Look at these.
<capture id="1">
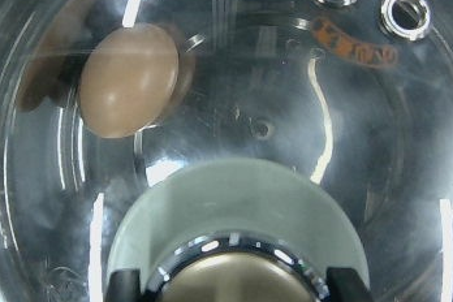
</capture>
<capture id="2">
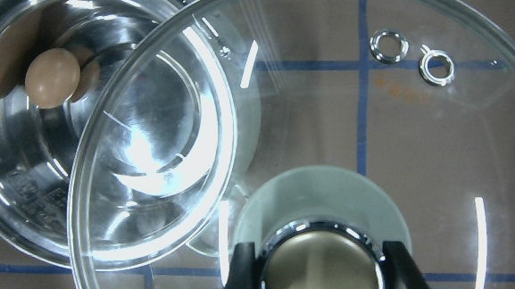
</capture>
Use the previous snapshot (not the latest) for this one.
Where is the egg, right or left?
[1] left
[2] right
1

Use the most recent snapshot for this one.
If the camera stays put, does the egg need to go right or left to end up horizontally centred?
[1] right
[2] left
1

